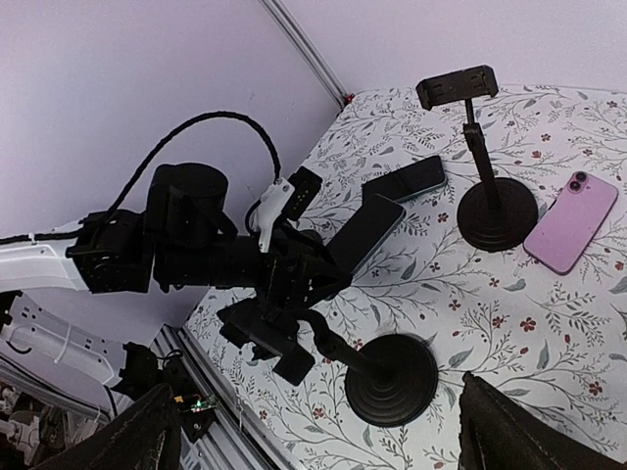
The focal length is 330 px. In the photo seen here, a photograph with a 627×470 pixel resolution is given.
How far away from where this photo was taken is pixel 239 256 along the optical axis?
0.332 metres

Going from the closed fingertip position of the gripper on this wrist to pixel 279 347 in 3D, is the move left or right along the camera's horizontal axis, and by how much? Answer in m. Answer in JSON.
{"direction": "left", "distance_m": 0.023}

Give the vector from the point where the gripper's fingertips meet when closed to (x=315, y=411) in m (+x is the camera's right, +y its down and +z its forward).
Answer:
(0.000, 0.175, 0.290)

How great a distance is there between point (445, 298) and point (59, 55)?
2.487 feet

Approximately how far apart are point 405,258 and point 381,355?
5.59 inches

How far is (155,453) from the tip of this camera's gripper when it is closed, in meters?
0.053

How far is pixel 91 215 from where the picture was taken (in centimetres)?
30.6

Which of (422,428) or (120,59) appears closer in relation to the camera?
(422,428)

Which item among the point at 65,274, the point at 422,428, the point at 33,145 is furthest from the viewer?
the point at 33,145

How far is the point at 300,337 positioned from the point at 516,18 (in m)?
0.616

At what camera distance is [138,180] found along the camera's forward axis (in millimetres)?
606

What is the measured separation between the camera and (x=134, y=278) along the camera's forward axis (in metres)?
0.282

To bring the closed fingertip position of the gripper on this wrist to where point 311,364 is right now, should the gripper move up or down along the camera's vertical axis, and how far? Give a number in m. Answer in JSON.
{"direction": "down", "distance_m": 0.033}

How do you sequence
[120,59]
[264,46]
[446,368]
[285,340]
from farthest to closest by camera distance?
[264,46] > [120,59] > [446,368] > [285,340]

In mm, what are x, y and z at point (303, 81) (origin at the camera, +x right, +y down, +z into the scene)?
(-29, -384, 792)

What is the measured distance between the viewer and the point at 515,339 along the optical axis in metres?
0.299

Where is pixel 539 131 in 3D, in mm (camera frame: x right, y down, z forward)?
(348, -157, 421)

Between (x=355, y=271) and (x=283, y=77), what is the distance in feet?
1.859

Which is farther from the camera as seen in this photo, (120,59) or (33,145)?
(120,59)

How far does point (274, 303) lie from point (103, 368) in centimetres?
29.8

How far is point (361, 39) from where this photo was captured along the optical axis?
65.4 cm

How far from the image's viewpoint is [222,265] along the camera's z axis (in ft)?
1.061

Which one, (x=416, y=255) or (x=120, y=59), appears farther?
(x=120, y=59)

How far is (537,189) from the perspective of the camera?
1.241ft

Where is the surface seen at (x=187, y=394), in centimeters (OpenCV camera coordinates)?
(-20.9, 26.5, 47.9)

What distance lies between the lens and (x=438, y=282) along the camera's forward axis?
1.304 feet

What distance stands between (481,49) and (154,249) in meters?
0.610
